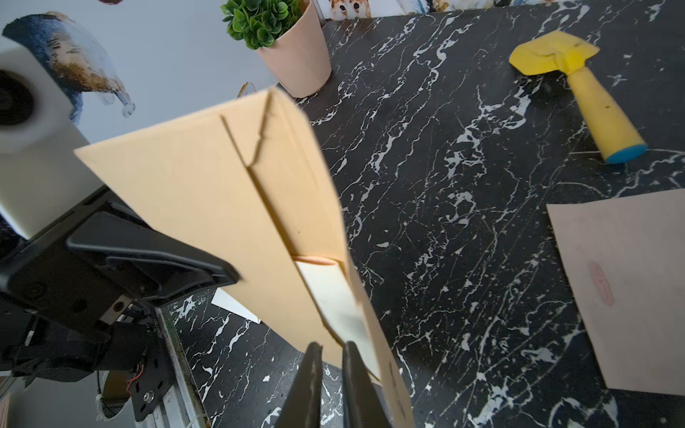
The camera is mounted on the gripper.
Question: Is the hand placed to the left of the envelope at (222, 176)? Reply YES or NO.
Answer: NO

Question: If a person nudged the paper at (607, 257) into line with the gripper, toward which side of the image would they nudge it?
Answer: left

Question: In the frame, which way do you look from the envelope to find the paper at (607, 257): down or up?
Answer: down

